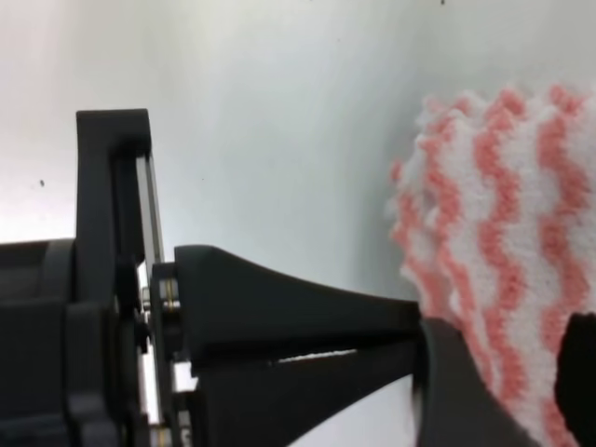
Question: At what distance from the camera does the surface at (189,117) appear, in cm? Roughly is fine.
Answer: Close to 18 centimetres.

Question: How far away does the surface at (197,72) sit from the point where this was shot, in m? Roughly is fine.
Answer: Around 0.18 metres.

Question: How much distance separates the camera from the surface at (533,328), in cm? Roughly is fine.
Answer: 13 centimetres.

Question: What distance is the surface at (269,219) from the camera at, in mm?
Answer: 173 millimetres, roughly.

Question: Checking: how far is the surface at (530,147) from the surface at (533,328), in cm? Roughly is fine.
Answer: Estimated: 4 centimetres.

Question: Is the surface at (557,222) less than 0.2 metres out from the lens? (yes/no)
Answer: yes

